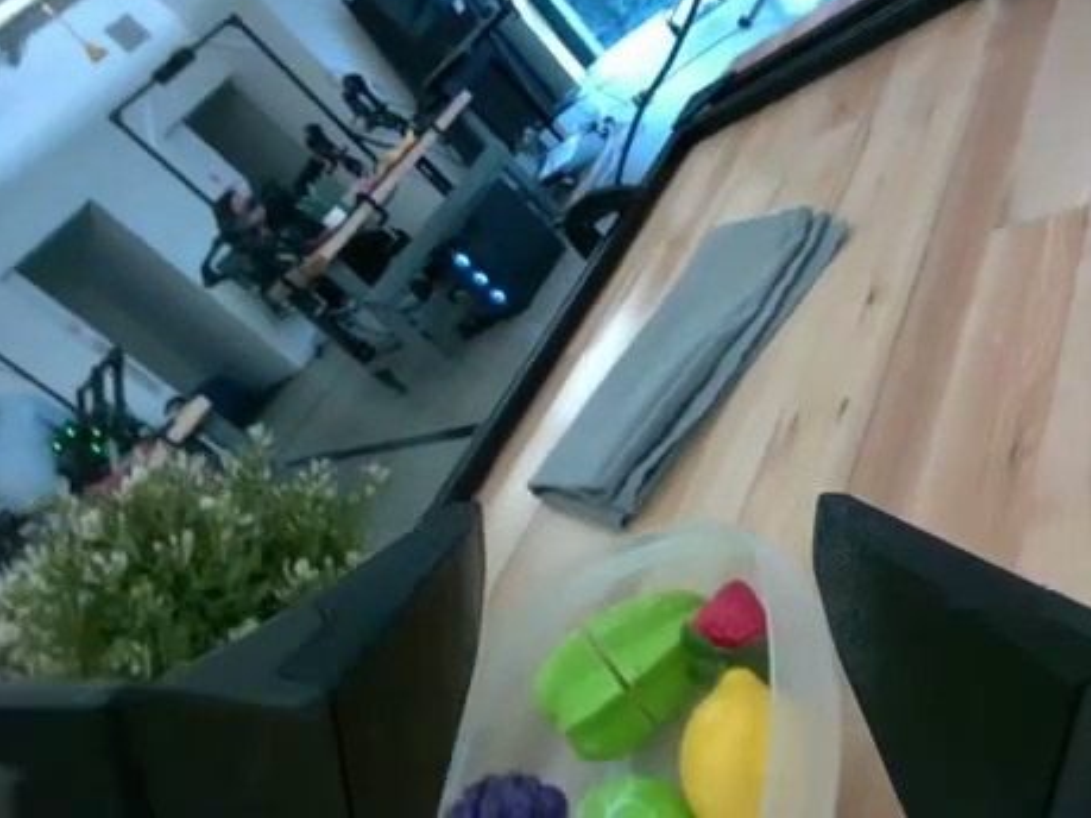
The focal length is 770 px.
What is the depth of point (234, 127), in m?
4.21
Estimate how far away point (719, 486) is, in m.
0.40
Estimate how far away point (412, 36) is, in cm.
434.9
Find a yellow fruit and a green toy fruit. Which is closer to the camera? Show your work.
Yellow fruit: at (721, 762), depth: about 23.1 cm
Green toy fruit: at (616, 674), depth: about 29.0 cm
Depths: 23.1 < 29.0
Closer to the camera: yellow fruit
